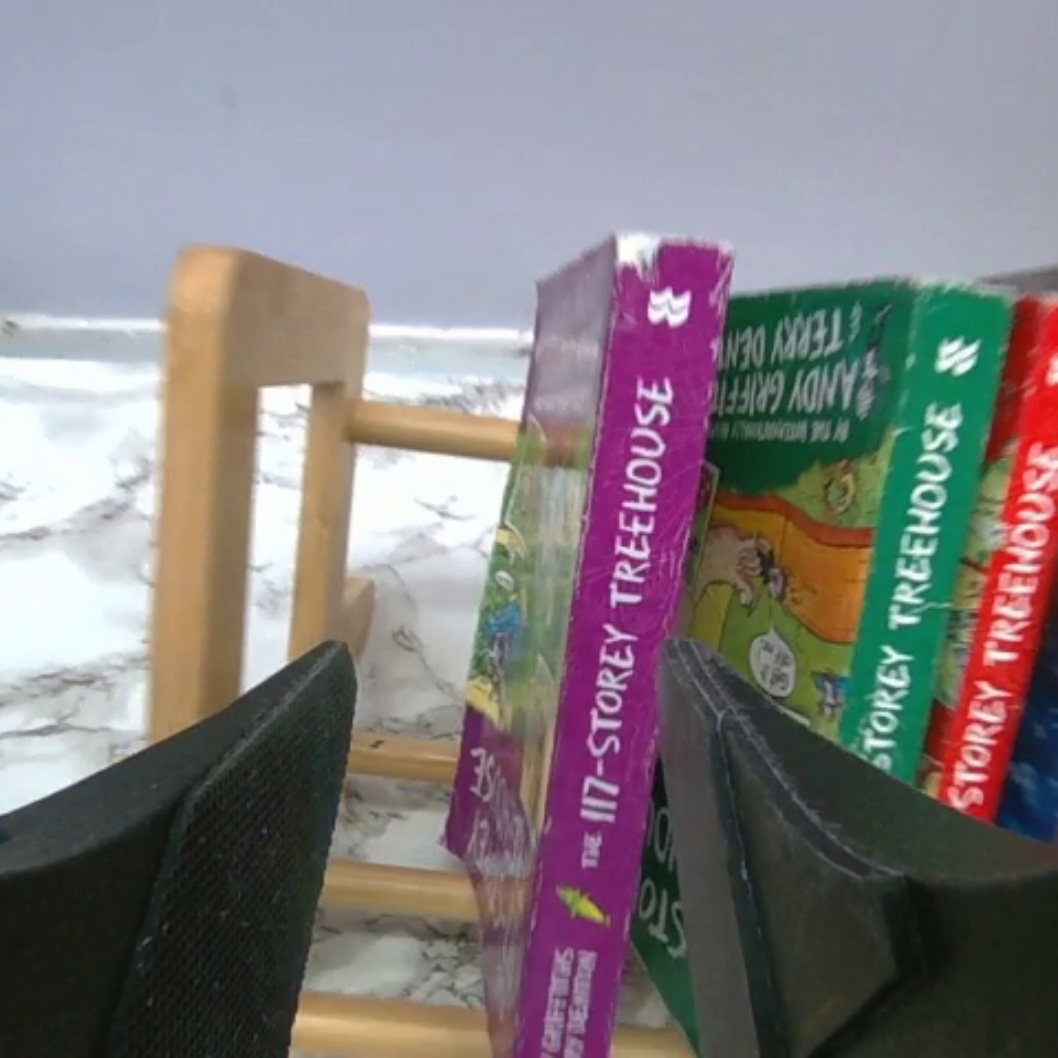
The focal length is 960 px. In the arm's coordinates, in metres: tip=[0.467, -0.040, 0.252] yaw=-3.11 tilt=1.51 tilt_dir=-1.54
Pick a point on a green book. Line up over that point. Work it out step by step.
Green book: pixel (862, 362)
Spot straight below the gripper: (457, 984)
Error right in the picture ≈ 0.073 m
Error up in the picture ≈ 0.075 m
Picture right, in the arm's axes = (cos(yaw), sin(yaw)) = (cos(-3.11), sin(-3.11)) = (-1.000, -0.032)
Picture up, in the arm's axes = (-sin(yaw), cos(yaw)) = (0.032, -1.000)
Move = error right × picture right + error up × picture up = 0.073 × (-1.000, -0.032) + 0.075 × (0.032, -1.000) = (-0.071, -0.077) m
Goal = tip + move = (0.467, -0.040) + (-0.071, -0.077) = (0.396, -0.117) m
Distance to move = √((-0.071)² + (-0.077)²) = 0.105 m
Lined up before the move (within 0.02 m)? 0.105 ≥ 0.02, so no
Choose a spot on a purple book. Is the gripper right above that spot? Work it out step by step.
Purple book: pixel (545, 827)
Spot straight below the gripper: (457, 984)
Error right in the picture ≈ 0.014 m
Error up in the picture ≈ -0.001 m
Picture right, in the arm's axes = (cos(yaw), sin(yaw)) = (cos(-3.11), sin(-3.11)) = (-1.000, -0.032)
Picture up, in the arm's axes = (-sin(yaw), cos(yaw)) = (0.032, -1.000)
Move = error right × picture right + error up × picture up = 0.014 × (-1.000, -0.032) + (-0.001) × (0.032, -1.000) = (-0.014, 0.001) m
Goal = tip + move = (0.467, -0.040) + (-0.014, 0.001) = (0.453, -0.039) m
Distance to move = √((-0.014)² + 0.001²) = 0.014 m
Lined up (within 0.02 m)? 0.014 < 0.02, so yes
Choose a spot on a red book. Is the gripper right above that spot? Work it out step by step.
Red book: pixel (1045, 397)
Spot straight below the gripper: (457, 984)
Error right in the picture ≈ 0.106 m
Error up in the picture ≈ 0.062 m
Picture right, in the arm's axes = (cos(yaw), sin(yaw)) = (cos(-3.11), sin(-3.11)) = (-1.000, -0.032)
Picture up, in the arm's axes = (-sin(yaw), cos(yaw)) = (0.032, -1.000)
Move = error right × picture right + error up × picture up = 0.106 × (-1.000, -0.032) + 0.062 × (0.032, -1.000) = (-0.104, -0.065) m
Goal = tip + move = (0.467, -0.040) + (-0.104, -0.065) = (0.363, -0.105) m
Distance to move = √((-0.104)² + (-0.065)²) = 0.123 m
Lined up (within 0.02 m)? 0.123 ≥ 0.02, so no
